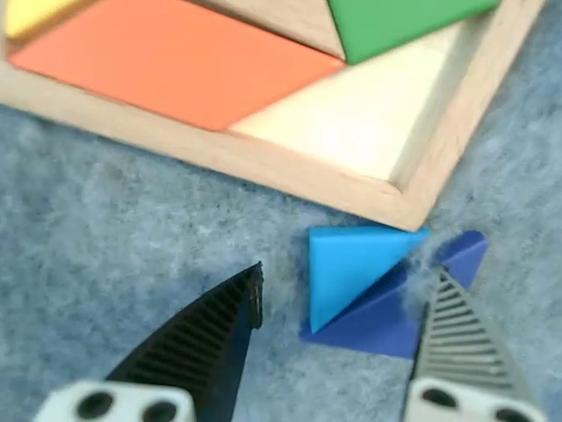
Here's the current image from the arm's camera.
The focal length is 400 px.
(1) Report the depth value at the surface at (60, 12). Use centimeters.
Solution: 9.0
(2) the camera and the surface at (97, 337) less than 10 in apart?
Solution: yes
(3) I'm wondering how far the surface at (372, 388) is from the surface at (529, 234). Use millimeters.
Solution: 81
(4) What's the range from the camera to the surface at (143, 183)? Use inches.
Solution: 4.6
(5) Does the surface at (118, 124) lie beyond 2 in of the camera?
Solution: yes
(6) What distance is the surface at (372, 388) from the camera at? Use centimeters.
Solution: 15.6
